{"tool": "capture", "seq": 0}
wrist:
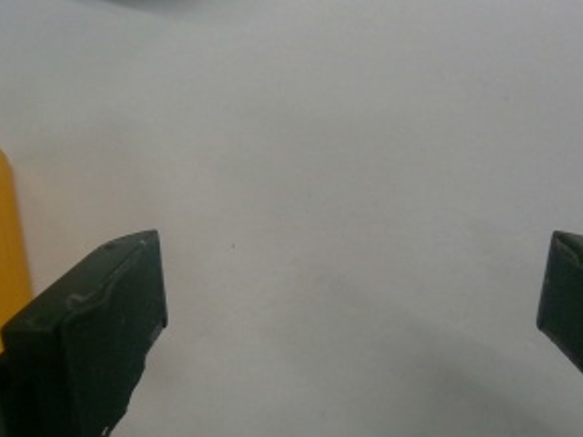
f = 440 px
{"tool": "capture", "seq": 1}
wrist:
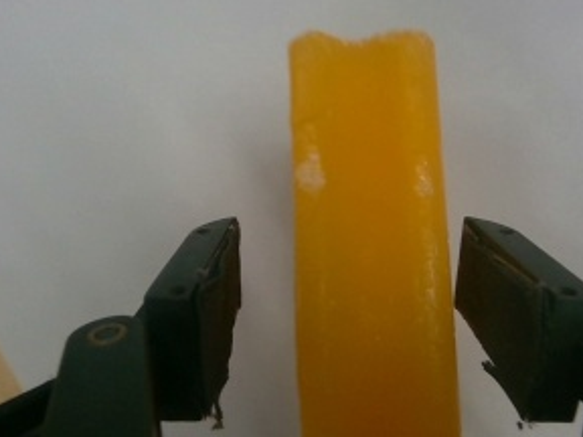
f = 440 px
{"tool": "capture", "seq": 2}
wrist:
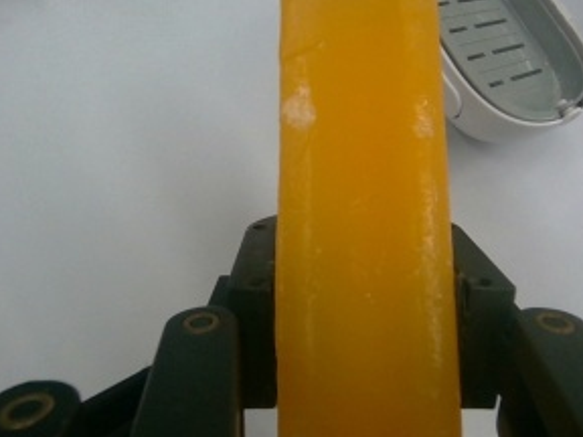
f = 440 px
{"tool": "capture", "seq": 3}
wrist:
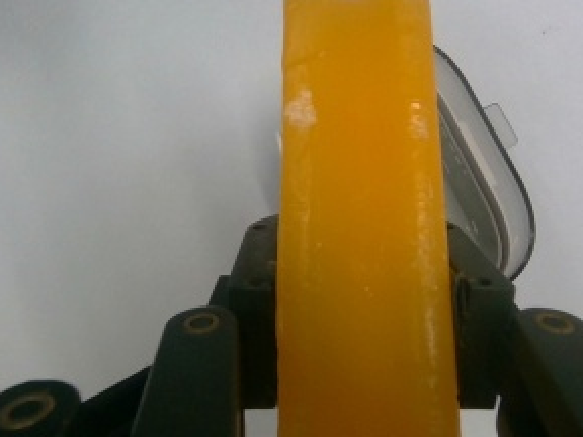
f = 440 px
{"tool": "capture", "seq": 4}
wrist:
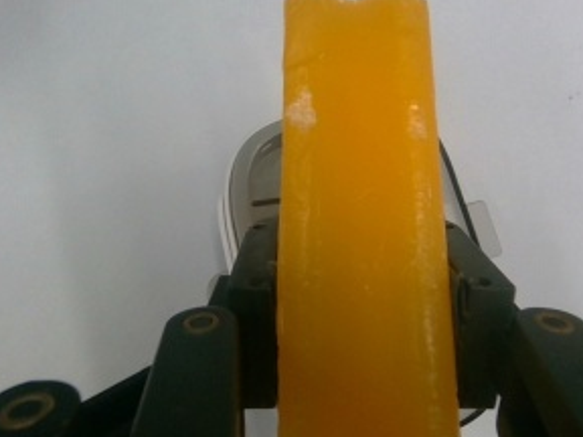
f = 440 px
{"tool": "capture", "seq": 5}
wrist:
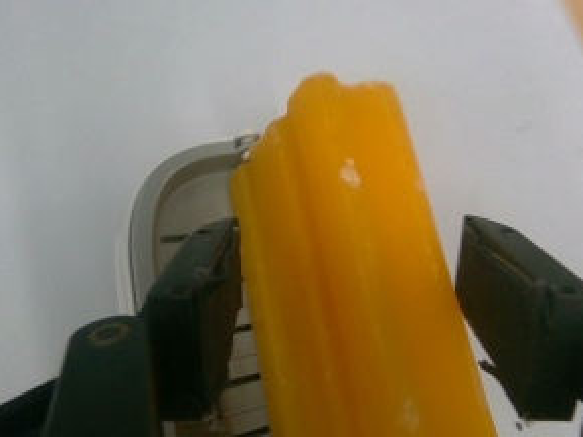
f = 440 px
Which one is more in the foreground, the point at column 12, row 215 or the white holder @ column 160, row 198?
the white holder @ column 160, row 198
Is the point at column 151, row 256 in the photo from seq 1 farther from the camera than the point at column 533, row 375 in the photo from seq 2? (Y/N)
Y
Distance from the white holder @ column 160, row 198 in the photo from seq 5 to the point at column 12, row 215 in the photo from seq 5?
roughly 8 centimeters
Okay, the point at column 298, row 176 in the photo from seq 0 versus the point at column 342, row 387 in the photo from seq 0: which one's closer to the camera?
the point at column 342, row 387 in the photo from seq 0
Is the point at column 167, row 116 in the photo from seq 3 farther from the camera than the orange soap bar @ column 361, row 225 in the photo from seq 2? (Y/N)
Y
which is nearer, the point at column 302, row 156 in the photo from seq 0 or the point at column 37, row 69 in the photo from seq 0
the point at column 302, row 156 in the photo from seq 0
